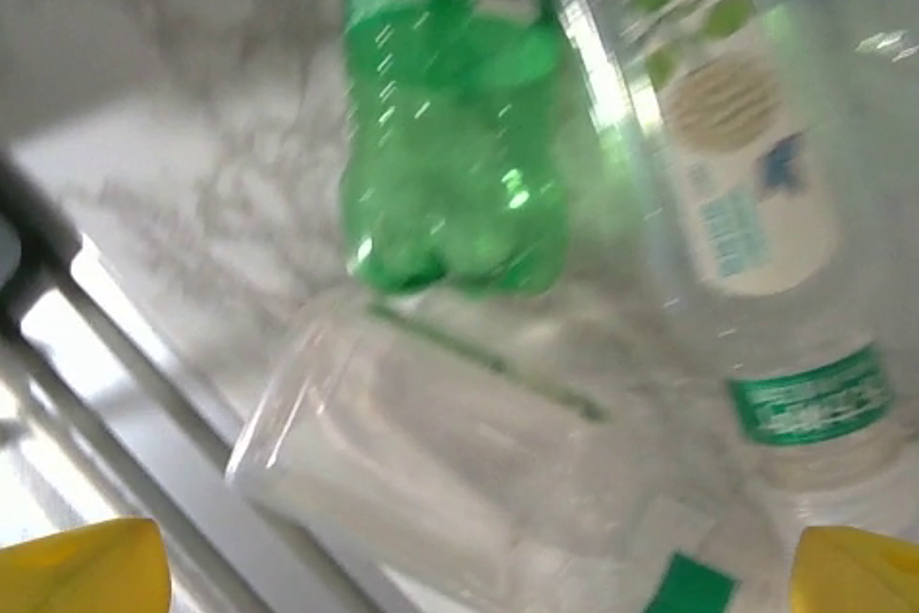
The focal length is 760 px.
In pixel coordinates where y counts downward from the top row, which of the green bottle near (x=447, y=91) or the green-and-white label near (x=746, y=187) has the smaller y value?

the green bottle

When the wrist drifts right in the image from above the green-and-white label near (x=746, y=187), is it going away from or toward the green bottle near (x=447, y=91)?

away from

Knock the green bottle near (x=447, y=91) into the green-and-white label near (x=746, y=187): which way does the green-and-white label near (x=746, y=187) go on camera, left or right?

right

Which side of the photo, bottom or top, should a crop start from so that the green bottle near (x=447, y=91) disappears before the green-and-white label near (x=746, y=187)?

top

